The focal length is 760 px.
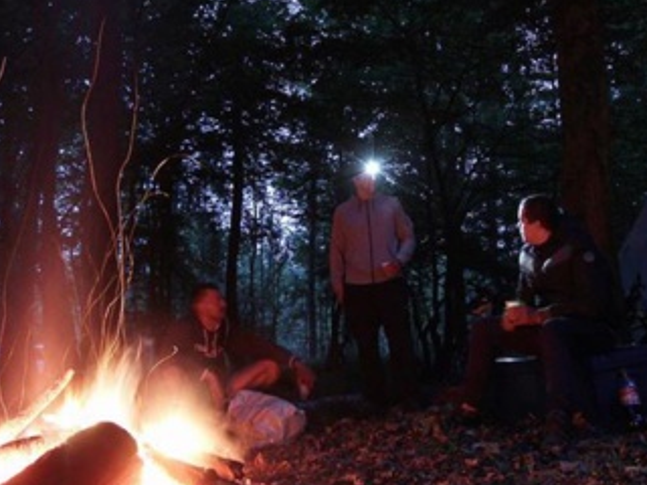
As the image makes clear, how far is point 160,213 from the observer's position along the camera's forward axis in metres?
15.4

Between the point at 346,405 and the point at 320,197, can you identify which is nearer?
the point at 346,405

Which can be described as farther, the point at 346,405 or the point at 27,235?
the point at 27,235

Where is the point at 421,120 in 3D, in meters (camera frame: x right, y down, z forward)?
(1.97, -2.46, 14.96)

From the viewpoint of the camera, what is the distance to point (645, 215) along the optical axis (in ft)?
37.1

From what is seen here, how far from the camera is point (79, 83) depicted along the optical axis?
499 inches

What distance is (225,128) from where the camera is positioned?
14.5 m

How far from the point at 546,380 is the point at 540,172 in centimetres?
1105

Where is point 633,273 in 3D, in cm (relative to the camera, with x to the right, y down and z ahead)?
(453, 45, 1100)

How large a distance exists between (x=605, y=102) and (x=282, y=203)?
13511 mm

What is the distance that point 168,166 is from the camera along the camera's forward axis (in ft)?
49.1

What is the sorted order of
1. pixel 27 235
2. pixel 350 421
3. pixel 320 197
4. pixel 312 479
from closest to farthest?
pixel 312 479 → pixel 350 421 → pixel 27 235 → pixel 320 197

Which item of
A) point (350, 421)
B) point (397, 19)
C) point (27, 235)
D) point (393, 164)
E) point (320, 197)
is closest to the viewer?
point (350, 421)

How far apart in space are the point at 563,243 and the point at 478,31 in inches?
283

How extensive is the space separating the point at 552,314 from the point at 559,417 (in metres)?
0.74

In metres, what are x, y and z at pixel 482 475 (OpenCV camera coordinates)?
(0.93, 1.35, 4.48)

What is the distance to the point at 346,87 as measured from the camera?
14158mm

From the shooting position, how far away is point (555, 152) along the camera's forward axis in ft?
49.4

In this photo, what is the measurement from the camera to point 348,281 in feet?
23.0

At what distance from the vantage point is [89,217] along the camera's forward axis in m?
7.46

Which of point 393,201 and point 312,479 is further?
point 393,201

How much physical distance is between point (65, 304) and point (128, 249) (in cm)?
695

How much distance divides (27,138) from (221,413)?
400 inches
